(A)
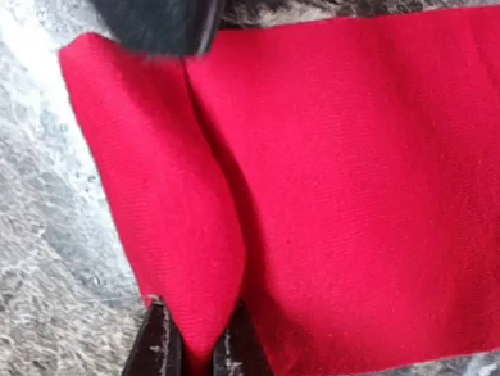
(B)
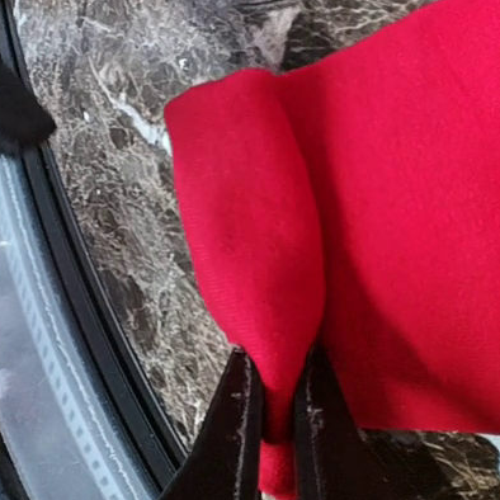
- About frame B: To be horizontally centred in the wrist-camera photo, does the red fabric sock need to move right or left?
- Left.
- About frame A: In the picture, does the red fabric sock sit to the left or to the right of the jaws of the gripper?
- Right.
